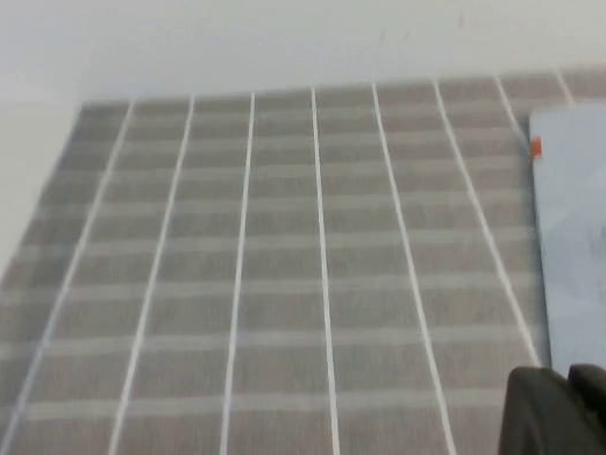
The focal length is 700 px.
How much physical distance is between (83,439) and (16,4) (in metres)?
0.351

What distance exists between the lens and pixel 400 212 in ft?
1.507

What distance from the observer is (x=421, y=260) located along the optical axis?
0.419 metres

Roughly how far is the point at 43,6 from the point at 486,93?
350mm

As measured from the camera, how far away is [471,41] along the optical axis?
0.535m

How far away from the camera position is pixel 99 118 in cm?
55.8

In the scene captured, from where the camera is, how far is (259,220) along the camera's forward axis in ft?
1.469

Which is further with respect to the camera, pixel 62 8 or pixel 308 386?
pixel 62 8

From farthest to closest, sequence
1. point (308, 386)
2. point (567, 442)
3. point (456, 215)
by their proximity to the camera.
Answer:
point (456, 215) → point (308, 386) → point (567, 442)

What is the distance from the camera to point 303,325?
1.213 feet

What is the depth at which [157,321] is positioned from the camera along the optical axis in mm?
369

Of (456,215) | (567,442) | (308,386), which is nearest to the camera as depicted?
(567,442)

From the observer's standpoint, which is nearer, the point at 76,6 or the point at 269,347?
the point at 269,347

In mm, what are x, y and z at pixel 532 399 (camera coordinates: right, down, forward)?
(32, 24, 99)

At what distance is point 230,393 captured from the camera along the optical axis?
12.97 inches

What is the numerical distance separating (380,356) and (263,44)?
0.295m

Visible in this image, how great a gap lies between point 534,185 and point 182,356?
25.5 cm

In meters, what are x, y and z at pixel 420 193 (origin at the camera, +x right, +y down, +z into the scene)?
(0.079, -0.023, 0.477)

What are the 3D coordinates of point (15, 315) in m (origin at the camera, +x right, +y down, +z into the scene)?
(-0.152, 0.047, 0.370)

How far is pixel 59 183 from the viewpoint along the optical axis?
0.480 m

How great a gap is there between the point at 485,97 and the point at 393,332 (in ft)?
0.947

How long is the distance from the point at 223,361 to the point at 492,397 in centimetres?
12.9
